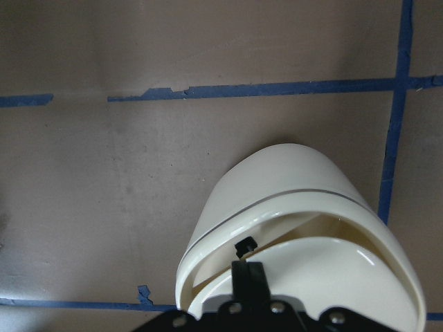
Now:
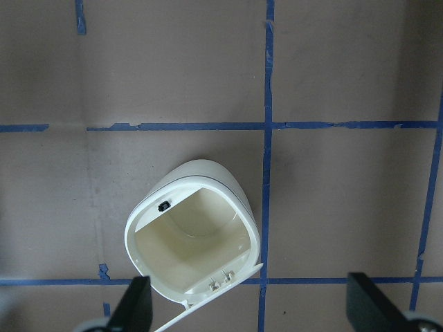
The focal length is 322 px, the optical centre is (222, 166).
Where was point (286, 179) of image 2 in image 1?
[422, 171]
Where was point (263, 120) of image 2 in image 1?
[393, 75]
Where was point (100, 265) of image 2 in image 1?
[140, 288]
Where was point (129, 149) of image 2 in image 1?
[172, 129]
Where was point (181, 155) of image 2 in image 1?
[251, 137]
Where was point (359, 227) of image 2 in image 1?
out of view
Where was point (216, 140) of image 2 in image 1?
[309, 111]
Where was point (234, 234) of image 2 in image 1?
hidden
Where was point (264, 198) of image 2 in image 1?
[382, 201]
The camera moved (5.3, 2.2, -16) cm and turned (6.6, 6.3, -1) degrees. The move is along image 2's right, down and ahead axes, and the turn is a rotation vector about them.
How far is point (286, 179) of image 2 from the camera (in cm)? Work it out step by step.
Match in image 1: (422, 171)
Lens distortion: small
Corrected for the turn = (422, 171) rotated by (-6.6, -6.3, 1) degrees = (377, 210)
Parallax in x = 377 - 286 = 91 px
Pixels from centre = 377 - 222 = 155 px
Depth = (focal length · move right - pixels from centre · move ahead) / parallax = (322 · 5.3 - 155 · (-16)) / 91 = (1706.6 - (-2480)) / 91 = 4186.6 / 91 = 46.0 cm
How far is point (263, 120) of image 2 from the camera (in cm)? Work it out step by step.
Match in image 1: (393, 75)
Lens distortion: small
Corrected for the turn = (393, 75) rotated by (-6.6, -6.3, 1) degrees = (348, 120)
Parallax in x = 348 - 263 = 85 px
Pixels from centre = 348 - 222 = 126 px
Depth = (focal length · move right - pixels from centre · move ahead) / parallax = (322 · 5.3 - 126 · (-16)) / 85 = (1706.6 - (-2016)) / 85 = 3722.6 / 85 = 43.8 cm
